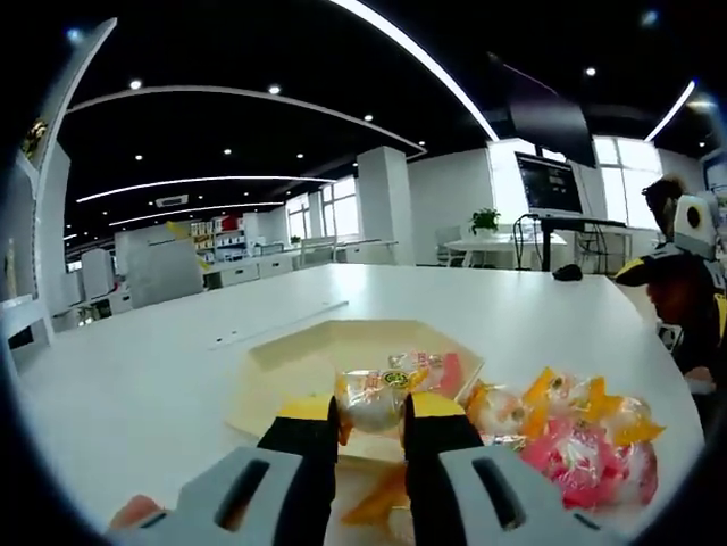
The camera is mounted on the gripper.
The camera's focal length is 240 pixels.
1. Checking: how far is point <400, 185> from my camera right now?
Depth: 4.148 m.
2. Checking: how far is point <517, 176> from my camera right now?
Depth: 3.538 m.
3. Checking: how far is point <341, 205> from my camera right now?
Depth: 5.197 m.
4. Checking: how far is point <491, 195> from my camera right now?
Depth: 3.917 m.
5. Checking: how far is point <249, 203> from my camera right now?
Depth: 5.271 m.
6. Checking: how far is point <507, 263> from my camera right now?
Depth: 2.573 m.
